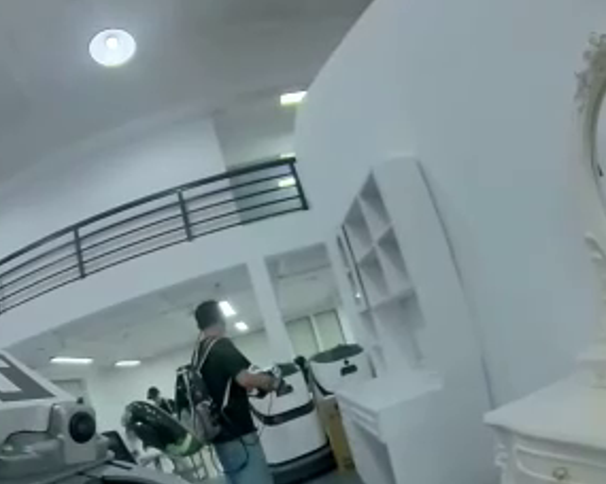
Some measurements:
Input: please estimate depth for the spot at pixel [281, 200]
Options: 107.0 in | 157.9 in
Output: 157.9 in
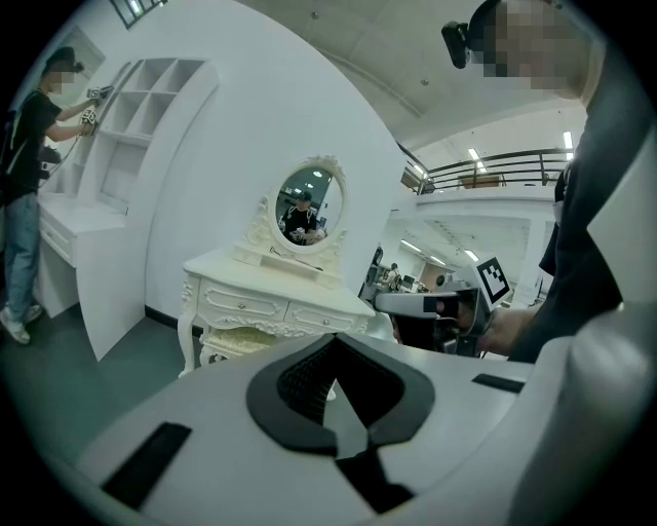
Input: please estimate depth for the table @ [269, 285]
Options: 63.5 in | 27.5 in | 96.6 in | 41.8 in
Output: 27.5 in
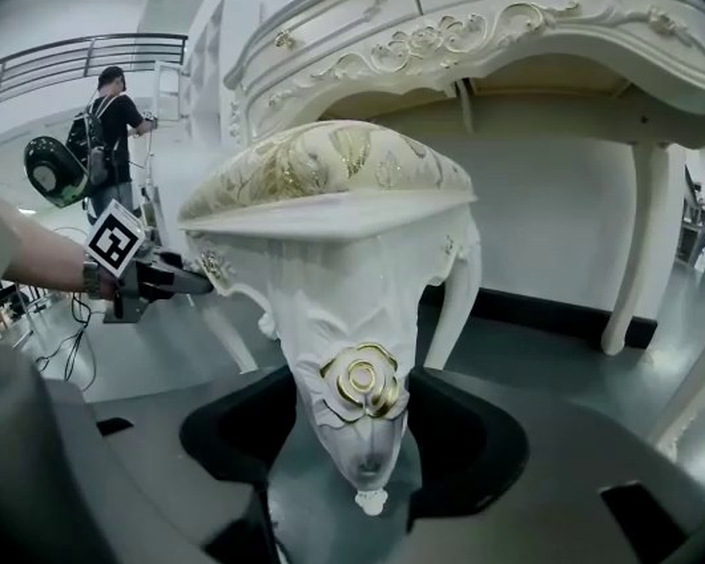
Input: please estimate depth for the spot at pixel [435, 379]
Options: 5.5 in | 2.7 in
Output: 2.7 in
